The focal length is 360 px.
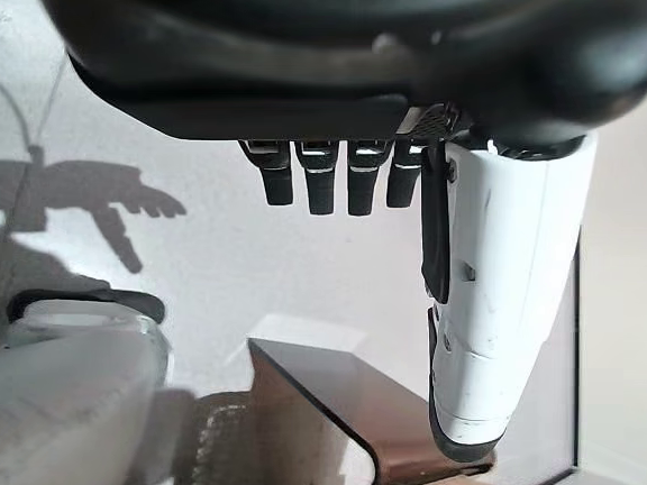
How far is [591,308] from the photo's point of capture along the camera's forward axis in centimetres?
160.5

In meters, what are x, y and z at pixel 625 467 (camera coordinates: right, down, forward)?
(1.297, 0.970, 1.486)

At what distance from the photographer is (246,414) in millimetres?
638

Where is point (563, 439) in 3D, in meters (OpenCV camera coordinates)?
(1.003, 0.826, 1.465)

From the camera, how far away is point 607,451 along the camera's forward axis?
151.4 centimetres

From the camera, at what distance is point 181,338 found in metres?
0.583

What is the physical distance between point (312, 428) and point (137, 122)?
2.052ft

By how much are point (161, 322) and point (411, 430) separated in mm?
392

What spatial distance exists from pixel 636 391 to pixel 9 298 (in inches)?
81.74

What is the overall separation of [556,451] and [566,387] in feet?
0.854

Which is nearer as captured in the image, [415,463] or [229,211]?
[415,463]

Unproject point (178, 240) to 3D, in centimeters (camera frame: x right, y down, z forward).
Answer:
(-23.0, -0.2, 58.9)

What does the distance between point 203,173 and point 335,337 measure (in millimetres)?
418

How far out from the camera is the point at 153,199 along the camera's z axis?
571 mm

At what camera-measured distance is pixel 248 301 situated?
0.656 m

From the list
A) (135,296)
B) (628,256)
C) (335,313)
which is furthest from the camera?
(628,256)

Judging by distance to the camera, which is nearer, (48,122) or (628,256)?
(48,122)

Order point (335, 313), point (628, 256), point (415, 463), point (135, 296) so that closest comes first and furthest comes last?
1. point (415, 463)
2. point (135, 296)
3. point (335, 313)
4. point (628, 256)

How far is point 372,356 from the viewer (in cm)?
83.4

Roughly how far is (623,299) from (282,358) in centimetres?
167.6

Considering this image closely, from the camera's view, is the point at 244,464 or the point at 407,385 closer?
the point at 244,464

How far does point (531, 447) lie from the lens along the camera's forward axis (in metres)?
1.294

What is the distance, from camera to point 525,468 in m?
1.257
